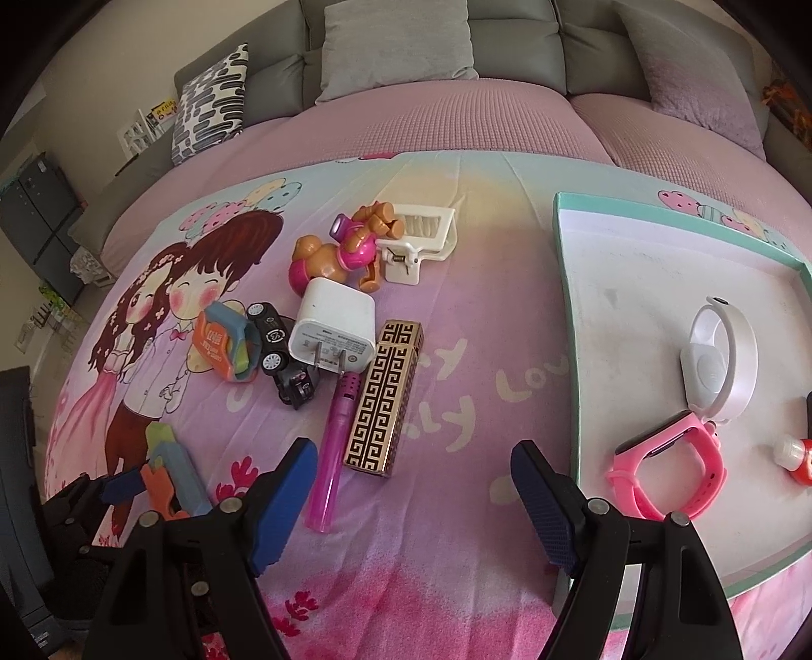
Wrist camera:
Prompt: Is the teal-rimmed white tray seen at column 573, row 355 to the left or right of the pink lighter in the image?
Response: Right.

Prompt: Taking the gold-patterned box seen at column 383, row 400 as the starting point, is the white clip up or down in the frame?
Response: Up.

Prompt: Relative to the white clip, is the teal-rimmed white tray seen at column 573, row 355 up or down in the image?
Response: Down.

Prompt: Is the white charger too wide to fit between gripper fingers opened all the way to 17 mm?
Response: Yep.

